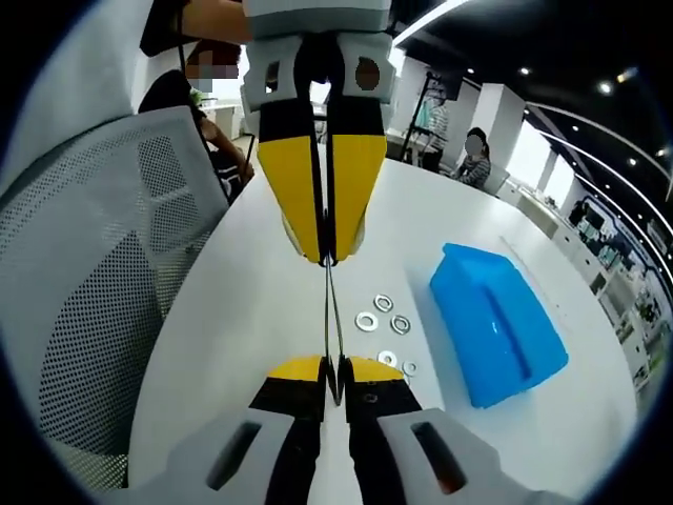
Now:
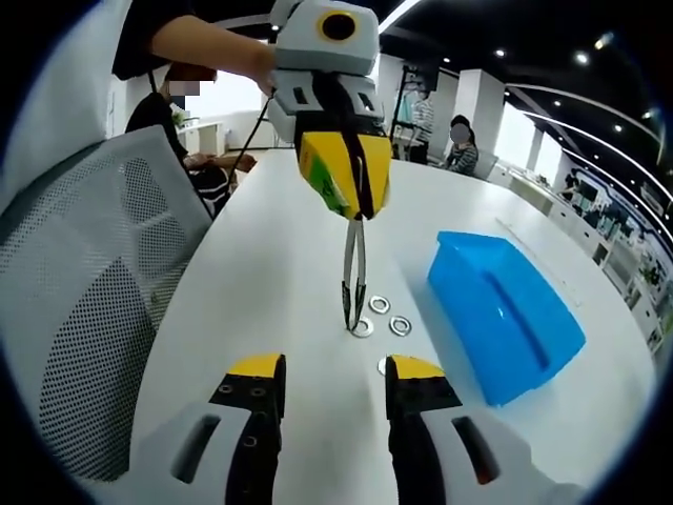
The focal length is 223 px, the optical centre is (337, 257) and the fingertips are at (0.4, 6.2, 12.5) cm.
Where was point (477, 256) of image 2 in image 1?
[478, 270]
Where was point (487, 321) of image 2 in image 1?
[479, 331]
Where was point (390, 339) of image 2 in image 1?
[390, 335]
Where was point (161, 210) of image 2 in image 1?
[180, 186]
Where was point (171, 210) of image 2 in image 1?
[189, 187]
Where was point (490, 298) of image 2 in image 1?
[484, 310]
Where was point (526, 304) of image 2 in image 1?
[517, 320]
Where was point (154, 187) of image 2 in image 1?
[175, 163]
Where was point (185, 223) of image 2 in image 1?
[201, 200]
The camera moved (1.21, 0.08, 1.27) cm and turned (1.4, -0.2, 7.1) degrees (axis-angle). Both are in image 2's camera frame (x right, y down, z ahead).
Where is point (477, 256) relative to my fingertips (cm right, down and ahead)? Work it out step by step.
Match in image 1: (478, 270)
Lens distortion: too large to triangulate
Depth by eye ≈ 22.3 cm
Right of the camera ≈ 16.4 cm
Down from the camera ≈ -0.1 cm
Offset = (right, down, depth) − fingertips = (16.4, -0.1, 22.3) − (0.4, 6.2, 12.5) = (16.0, -6.3, 9.8) cm
Would the fingertips close on that exact spot? no
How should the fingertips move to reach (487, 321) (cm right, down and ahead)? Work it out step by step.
Match in image 1: (479, 331)
Lens distortion: too large to triangulate
Depth by eye ≈ 13.3 cm
Right of the camera ≈ 11.1 cm
Down from the camera ≈ 4.8 cm
Offset = (right, down, depth) − fingertips = (11.1, 4.8, 13.3) − (0.4, 6.2, 12.5) = (10.7, -1.4, 0.8) cm
Would the fingertips close on that exact spot? no
